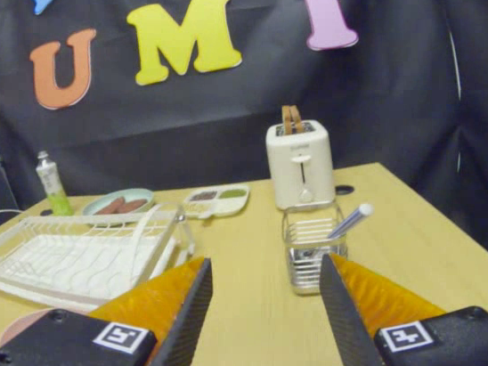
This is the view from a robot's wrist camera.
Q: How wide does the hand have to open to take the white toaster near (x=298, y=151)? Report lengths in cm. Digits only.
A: 11.6
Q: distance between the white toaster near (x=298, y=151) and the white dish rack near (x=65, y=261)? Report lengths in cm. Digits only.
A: 49.5
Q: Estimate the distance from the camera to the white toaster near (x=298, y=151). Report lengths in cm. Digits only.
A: 51.6
